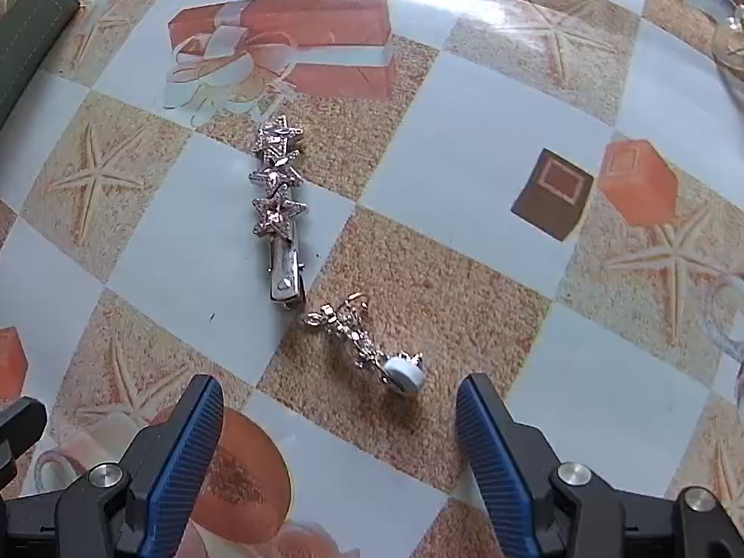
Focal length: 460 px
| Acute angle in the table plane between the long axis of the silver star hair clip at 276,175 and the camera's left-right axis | 83 deg |
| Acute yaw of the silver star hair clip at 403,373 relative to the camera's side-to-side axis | 39 deg |
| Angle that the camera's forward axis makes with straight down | 11 deg |
